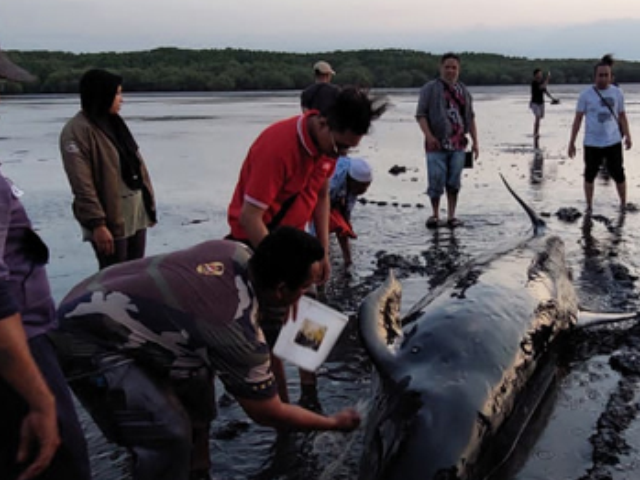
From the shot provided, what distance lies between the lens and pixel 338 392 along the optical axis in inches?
214

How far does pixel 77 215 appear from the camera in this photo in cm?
587

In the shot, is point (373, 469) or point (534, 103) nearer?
point (373, 469)

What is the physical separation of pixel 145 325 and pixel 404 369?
1.78 metres

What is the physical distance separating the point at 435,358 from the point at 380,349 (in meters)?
0.38

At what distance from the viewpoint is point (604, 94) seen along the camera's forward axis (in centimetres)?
1022

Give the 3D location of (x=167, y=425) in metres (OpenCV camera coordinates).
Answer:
(-0.71, 0.88, 3.40)

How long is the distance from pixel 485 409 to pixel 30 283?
2.63 m

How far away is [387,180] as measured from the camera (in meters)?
15.1

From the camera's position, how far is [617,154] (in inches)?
407

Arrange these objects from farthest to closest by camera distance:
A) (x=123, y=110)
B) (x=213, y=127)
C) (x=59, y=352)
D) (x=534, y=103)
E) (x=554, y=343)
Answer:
(x=123, y=110) → (x=213, y=127) → (x=534, y=103) → (x=554, y=343) → (x=59, y=352)

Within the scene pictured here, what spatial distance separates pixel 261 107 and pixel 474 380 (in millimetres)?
33835

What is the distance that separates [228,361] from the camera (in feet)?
10.8

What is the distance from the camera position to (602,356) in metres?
5.95

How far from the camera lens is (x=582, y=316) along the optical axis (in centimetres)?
629

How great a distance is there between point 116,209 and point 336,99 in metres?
2.41

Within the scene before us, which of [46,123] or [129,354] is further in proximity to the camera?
[46,123]

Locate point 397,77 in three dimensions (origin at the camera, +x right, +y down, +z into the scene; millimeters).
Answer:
(6555, -13489, 58950)

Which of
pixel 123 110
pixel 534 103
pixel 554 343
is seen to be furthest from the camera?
pixel 123 110

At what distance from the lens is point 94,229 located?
5.85 metres

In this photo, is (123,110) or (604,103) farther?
(123,110)

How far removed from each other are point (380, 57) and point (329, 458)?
230ft

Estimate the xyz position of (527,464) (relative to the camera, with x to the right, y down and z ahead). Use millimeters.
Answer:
(1314, 1420, 4322)
